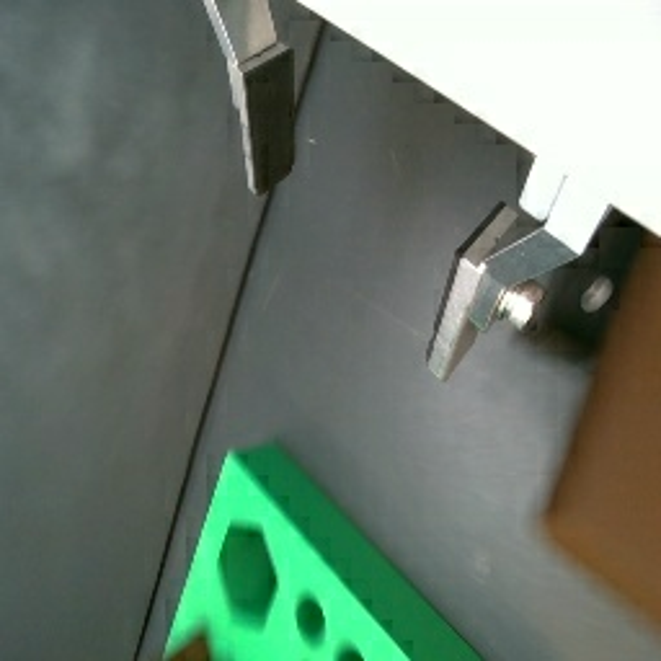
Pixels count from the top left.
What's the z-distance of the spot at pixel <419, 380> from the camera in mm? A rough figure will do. approx. 264 mm
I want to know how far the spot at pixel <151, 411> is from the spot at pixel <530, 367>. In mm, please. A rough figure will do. approx. 291 mm
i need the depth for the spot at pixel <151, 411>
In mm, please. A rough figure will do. approx. 344 mm
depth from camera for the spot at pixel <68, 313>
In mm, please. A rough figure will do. approx. 309 mm
